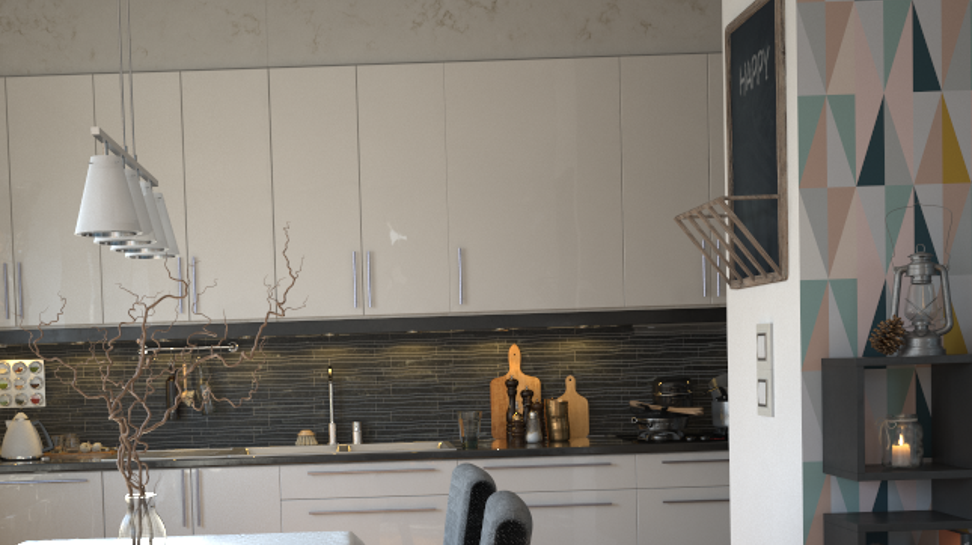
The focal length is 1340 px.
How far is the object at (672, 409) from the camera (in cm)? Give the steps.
Opposite edges: (629, 406), (704, 413)
True size ≈ 31.7 cm
Size in pixels = √((704 - 629)² + (413 - 406)²) = 75 px
Distance = focal length × true size / size in pixels = 1340 × 31.7 / 75 = 566.4 cm
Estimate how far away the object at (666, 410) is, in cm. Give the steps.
Opposite edges: (629, 407), (703, 413)
True size ≈ 31.0 cm
Size in pixels = √((703 - 629)² + (413 - 407)²) = 74 px
Distance = focal length × true size / size in pixels = 1340 × 31.0 / 74 = 561.4 cm
